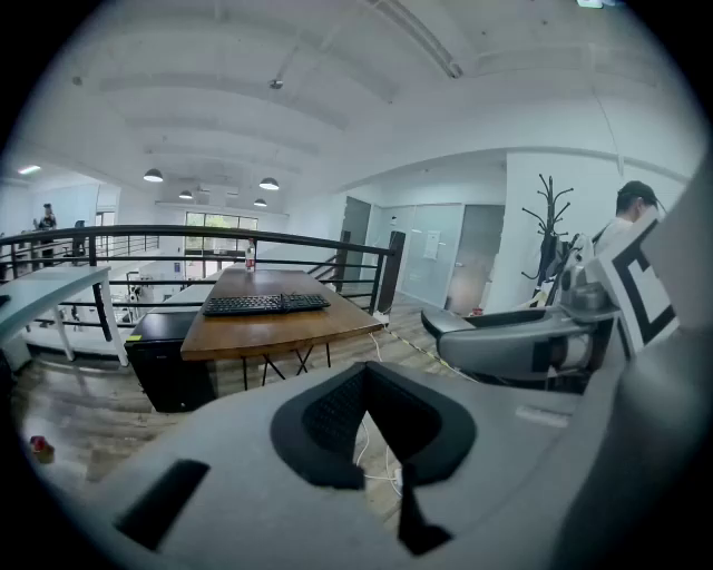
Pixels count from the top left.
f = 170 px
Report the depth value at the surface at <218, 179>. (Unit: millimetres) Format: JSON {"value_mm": 4354}
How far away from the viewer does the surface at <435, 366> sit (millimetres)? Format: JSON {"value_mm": 1483}
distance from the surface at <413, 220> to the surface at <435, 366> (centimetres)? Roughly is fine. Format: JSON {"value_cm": 357}
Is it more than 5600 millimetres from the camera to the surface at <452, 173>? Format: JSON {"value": false}
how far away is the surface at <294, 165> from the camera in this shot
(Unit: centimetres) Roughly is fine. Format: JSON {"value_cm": 447}
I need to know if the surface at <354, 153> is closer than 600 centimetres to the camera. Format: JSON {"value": true}
